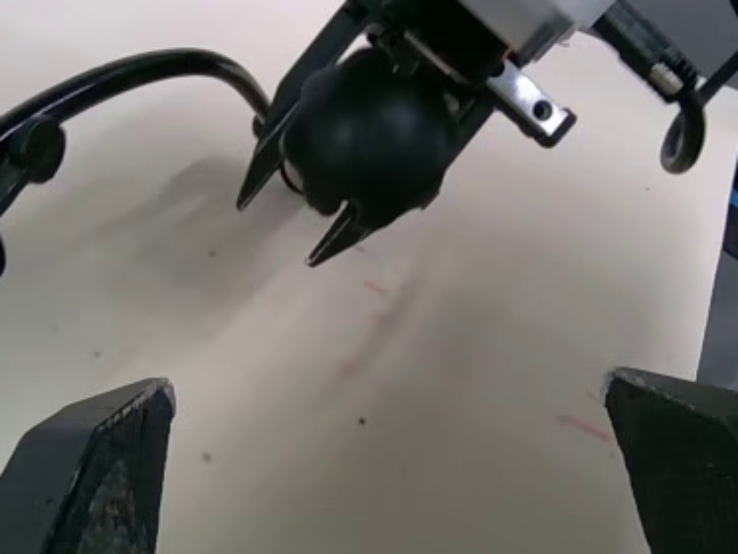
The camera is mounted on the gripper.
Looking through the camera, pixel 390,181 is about 20 cm away.
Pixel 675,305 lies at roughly 36 cm from the camera.
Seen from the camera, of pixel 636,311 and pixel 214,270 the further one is pixel 636,311.
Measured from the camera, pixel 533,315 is 32 cm away.
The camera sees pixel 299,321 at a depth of 28 cm.
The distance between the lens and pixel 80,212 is 29 cm.
